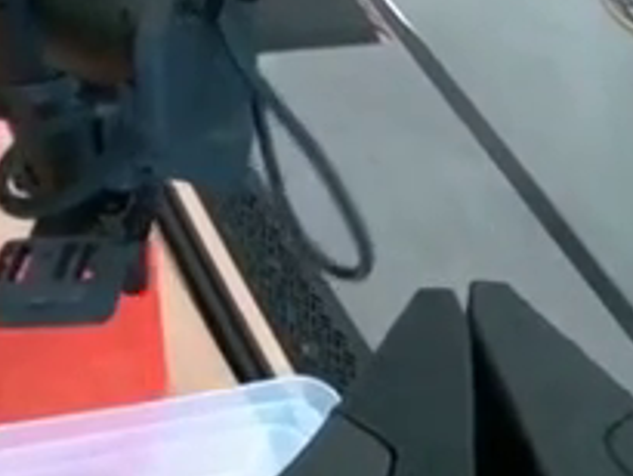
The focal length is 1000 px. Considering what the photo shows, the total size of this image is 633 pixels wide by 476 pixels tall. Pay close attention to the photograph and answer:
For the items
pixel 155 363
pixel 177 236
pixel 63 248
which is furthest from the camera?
pixel 177 236

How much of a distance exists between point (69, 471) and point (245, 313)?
0.263 m

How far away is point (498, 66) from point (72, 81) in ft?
8.036

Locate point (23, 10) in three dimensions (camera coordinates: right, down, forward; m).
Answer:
(-0.117, -0.091, 0.396)

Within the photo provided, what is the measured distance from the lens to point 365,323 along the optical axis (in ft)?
6.497

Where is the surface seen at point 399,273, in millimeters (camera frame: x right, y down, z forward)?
(177, 71, 2101)

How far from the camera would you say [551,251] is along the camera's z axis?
230.6 centimetres

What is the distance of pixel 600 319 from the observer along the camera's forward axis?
2.207 meters

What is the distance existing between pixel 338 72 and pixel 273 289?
1.406 metres

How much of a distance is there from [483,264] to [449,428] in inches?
84.76

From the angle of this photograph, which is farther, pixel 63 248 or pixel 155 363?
pixel 155 363

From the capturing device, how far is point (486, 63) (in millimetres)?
2754

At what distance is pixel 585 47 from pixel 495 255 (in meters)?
1.055

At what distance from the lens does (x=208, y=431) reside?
21.19 inches

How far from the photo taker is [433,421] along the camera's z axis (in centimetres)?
7.5

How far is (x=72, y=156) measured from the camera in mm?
439

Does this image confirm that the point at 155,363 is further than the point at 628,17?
No

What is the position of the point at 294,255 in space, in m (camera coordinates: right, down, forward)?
(-0.025, 0.019, 1.227)

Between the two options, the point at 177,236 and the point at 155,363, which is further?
the point at 177,236

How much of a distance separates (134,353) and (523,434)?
590mm

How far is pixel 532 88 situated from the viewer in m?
2.744

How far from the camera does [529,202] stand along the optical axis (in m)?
2.402

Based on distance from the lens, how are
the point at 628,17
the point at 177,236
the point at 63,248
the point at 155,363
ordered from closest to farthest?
1. the point at 63,248
2. the point at 155,363
3. the point at 177,236
4. the point at 628,17
